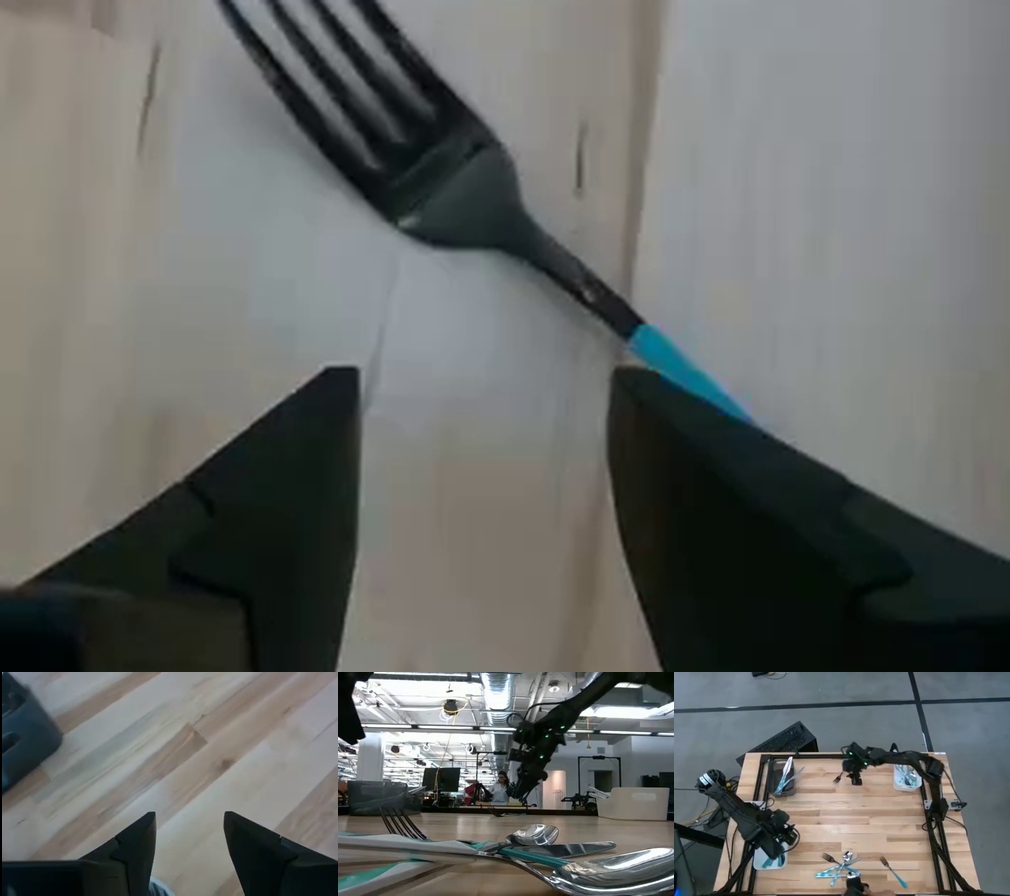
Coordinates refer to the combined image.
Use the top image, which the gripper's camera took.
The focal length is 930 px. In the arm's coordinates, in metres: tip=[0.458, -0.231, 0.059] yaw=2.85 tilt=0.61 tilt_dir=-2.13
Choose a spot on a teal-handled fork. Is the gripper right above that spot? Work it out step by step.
Teal-handled fork: at (416, 160)
Where the gripper would land: (406, 425)
Gap right in the image ≈ 0.001 m
Gap up in the image ≈ 0.046 m
Image right, in the arm's axes = (cos(yaw), sin(yaw)) = (cos(2.85), sin(2.85)) = (-0.958, 0.287)
Image up, in the arm's axes = (-sin(yaw), cos(yaw)) = (-0.287, -0.958)
Move = gap right · image right + gap up · image up = 0.001 · (-0.958, 0.287) + 0.046 · (-0.287, -0.958) = (-0.014, -0.044) m
New position = tip + move = (0.458, -0.231) + (-0.014, -0.044) = (0.444, -0.275) m
Length of the move = √((-0.014)² + (-0.044)²) = 0.046 m
Lined up (within 0.02 m)? 0.046 ≥ 0.02, so no
